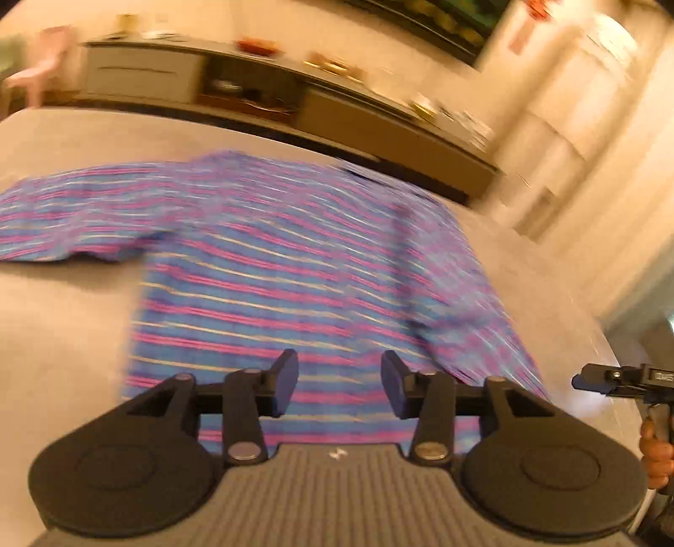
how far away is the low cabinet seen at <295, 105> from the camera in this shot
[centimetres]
132.7 centimetres

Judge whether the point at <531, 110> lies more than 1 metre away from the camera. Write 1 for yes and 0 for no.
1

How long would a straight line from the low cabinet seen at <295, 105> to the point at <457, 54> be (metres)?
0.943 metres

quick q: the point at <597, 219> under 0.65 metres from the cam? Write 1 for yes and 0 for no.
0

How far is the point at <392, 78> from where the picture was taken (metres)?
1.347 metres

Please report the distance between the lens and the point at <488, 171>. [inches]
62.3 inches

